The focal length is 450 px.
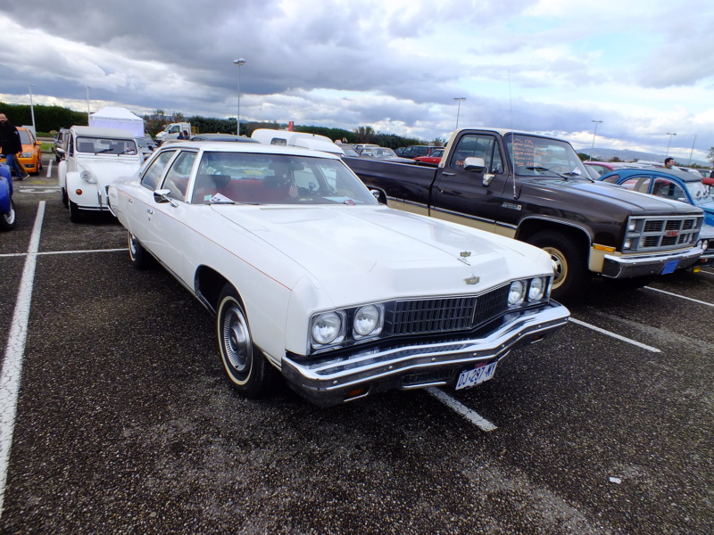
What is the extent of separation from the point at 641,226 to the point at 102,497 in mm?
5061

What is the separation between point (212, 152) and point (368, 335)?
219 centimetres

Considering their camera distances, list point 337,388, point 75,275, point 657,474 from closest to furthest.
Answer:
1. point 337,388
2. point 657,474
3. point 75,275

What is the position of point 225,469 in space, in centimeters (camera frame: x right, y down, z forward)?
(-66, 102, 227)

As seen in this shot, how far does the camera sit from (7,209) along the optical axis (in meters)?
6.74

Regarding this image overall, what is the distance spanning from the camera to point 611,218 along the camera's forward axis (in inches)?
180

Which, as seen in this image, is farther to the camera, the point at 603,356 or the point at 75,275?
the point at 75,275

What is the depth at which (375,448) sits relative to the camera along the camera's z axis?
2508 millimetres

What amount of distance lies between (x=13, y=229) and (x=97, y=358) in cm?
545

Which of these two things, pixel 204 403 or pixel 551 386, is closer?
pixel 204 403

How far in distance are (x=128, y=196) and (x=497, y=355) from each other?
13.5 ft

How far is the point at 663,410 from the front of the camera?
10.3 ft

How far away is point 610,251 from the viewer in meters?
4.58

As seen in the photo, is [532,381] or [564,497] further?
[532,381]

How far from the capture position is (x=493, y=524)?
2.05 m

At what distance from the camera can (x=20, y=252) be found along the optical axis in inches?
232

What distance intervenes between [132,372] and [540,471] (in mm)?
2661

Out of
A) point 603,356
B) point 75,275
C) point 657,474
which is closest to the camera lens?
point 657,474

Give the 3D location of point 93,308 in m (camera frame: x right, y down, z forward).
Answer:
(-2.44, 0.38, 4.17)

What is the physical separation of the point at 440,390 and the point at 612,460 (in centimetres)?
110

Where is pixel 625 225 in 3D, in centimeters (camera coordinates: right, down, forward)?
(269, -43, 452)

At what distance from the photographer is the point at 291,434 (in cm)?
256

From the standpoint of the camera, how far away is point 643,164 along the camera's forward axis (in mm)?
11367
